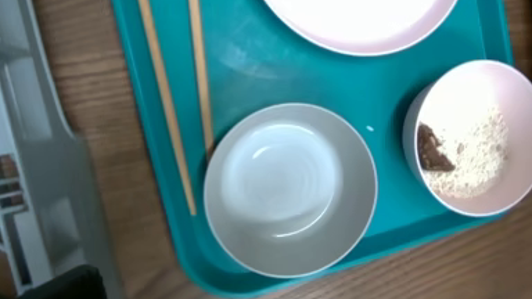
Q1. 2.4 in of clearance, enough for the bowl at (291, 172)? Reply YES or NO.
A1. NO

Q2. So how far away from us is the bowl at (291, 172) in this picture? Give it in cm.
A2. approximately 34.9 cm

